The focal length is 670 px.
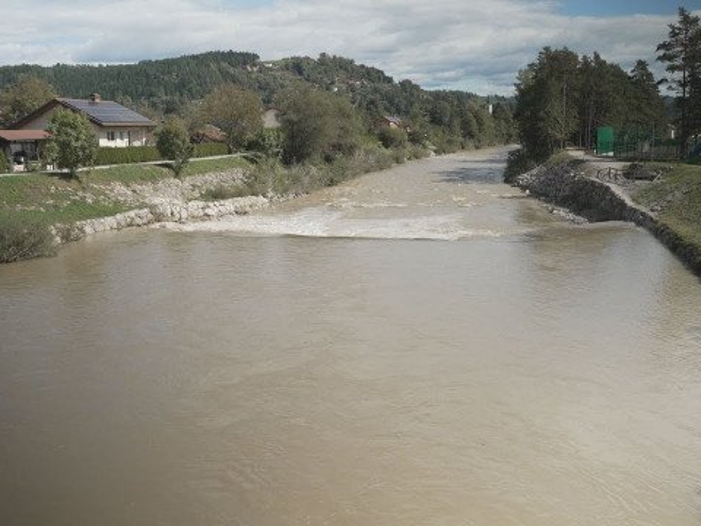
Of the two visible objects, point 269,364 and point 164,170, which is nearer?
point 269,364

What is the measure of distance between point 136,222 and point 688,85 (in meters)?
37.1

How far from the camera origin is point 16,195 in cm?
3082

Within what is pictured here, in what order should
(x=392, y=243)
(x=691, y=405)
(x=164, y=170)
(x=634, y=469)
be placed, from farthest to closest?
(x=164, y=170)
(x=392, y=243)
(x=691, y=405)
(x=634, y=469)

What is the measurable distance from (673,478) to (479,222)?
25152 mm

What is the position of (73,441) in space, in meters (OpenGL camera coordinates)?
(-4.42, -2.85, -10.78)

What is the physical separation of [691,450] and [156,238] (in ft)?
81.3

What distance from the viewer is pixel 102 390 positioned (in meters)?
12.9

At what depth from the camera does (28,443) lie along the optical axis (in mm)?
10752

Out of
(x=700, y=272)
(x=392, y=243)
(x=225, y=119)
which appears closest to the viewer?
(x=700, y=272)

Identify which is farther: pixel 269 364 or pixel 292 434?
pixel 269 364

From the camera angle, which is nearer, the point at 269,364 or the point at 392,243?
the point at 269,364

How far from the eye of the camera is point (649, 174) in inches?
1529

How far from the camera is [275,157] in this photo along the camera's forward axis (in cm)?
5623

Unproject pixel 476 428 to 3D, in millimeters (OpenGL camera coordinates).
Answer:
(2101, -2754, -11158)

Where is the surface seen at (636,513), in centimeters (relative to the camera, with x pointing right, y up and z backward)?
(373, -327, -875)

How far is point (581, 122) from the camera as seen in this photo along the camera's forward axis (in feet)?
227

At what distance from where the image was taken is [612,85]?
66.2 meters

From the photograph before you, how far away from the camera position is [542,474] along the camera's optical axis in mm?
9720

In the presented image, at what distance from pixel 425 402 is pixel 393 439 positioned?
155 cm

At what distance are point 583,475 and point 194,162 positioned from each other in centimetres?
4092

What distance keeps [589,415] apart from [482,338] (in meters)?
4.30

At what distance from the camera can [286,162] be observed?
58032mm
